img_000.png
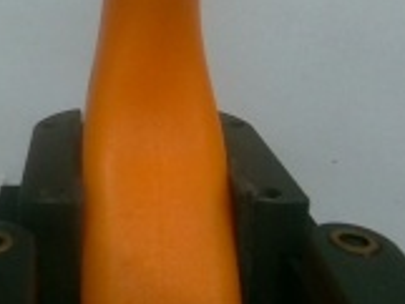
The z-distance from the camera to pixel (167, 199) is 8 centimetres.
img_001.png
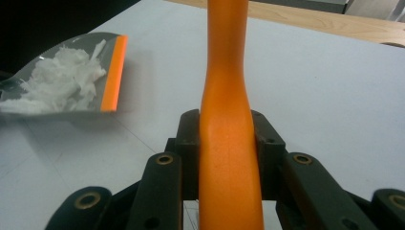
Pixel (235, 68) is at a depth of 10 centimetres.
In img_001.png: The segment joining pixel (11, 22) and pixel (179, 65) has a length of 33 centimetres.
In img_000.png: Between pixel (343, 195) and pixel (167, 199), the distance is 12 centimetres.
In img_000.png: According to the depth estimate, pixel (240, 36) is 22 centimetres from the camera.
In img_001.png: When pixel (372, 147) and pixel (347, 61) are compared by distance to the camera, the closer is pixel (372, 147).
